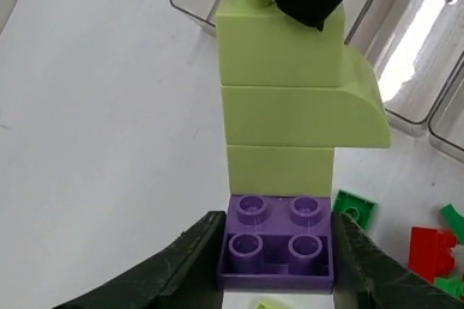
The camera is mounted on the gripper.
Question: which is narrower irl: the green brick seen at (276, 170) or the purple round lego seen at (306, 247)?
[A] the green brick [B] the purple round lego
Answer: B

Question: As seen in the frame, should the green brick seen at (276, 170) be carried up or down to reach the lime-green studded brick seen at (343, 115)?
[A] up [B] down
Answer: A

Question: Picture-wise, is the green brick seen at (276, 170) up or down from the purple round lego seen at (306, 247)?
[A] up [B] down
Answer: A

